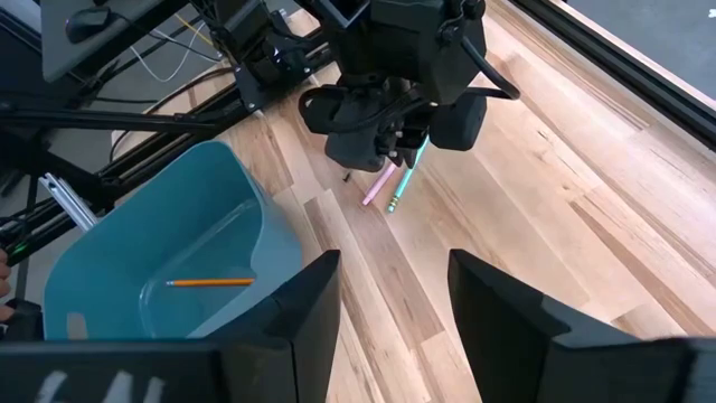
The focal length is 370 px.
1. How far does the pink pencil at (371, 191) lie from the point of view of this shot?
Maybe 46.9cm.
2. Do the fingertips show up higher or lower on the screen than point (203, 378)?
The fingertips are higher in the photo.
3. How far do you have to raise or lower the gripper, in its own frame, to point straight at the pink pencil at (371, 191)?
It's 9.7cm down in the gripper's frame.
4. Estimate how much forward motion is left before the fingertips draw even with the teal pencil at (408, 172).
35.3cm or so.
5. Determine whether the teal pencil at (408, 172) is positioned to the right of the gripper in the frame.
yes
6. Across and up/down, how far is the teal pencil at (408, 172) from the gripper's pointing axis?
Shift 4.6cm right and 7.3cm down.
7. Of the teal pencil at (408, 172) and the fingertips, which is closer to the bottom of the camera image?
The fingertips are closer to the bottom edge than the teal pencil at (408, 172).
